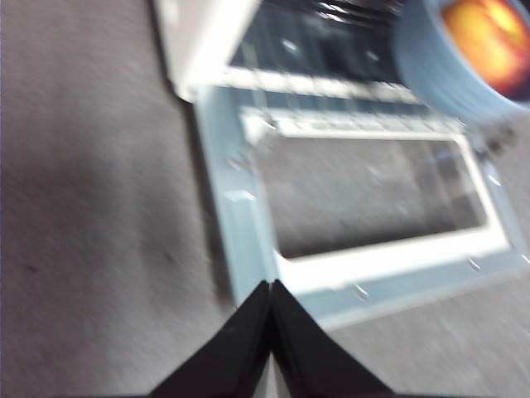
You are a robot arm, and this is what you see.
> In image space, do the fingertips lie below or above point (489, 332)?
above
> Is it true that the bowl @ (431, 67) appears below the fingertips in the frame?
no
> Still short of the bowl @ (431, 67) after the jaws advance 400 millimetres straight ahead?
no
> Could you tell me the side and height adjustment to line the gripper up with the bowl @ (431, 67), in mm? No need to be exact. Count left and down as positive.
-119, -65
